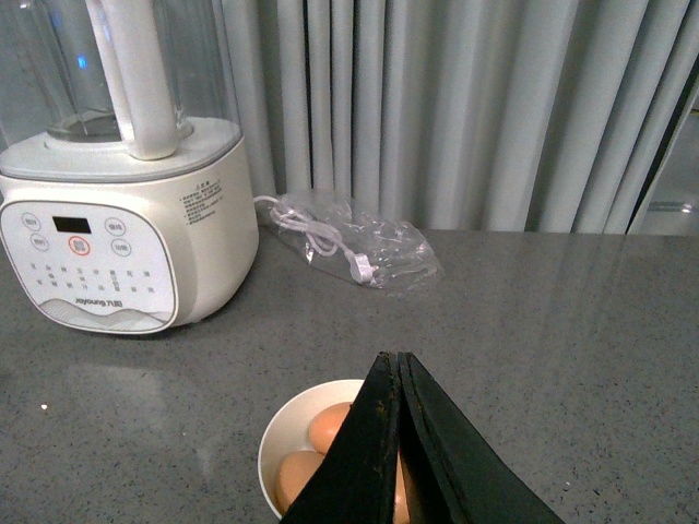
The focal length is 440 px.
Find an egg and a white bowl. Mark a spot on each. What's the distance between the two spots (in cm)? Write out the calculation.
Egg: at (299, 464), depth ≈ 26.8 cm
White bowl: at (285, 437), depth ≈ 29.3 cm
Difference in the image plane ≈ 1.4 cm
Depth difference = 29.3 - 26.8 = 2.5 cm
Distance = √(difference in the image plane² + depth difference²) = √(1.4² + 2.5²) = 2.9 cm
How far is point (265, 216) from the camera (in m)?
0.624
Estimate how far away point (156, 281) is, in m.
0.369
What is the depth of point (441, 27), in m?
0.521
